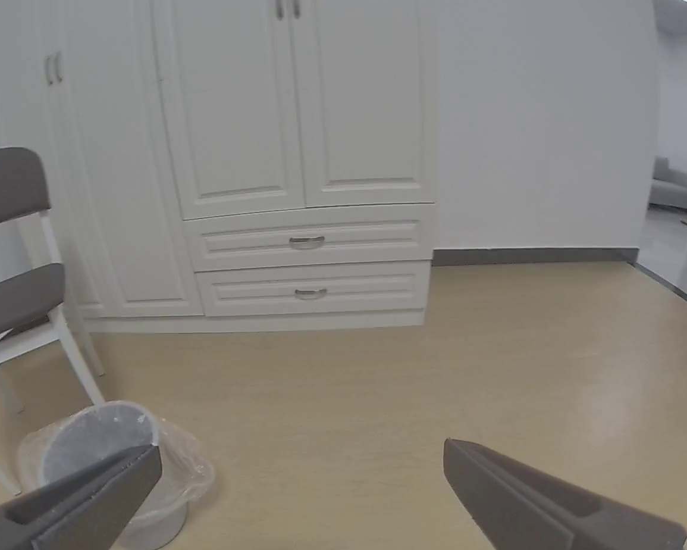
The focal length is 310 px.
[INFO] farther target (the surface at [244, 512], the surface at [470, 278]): the surface at [470, 278]
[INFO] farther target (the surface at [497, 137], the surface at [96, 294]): the surface at [497, 137]
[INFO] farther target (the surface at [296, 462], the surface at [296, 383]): the surface at [296, 383]
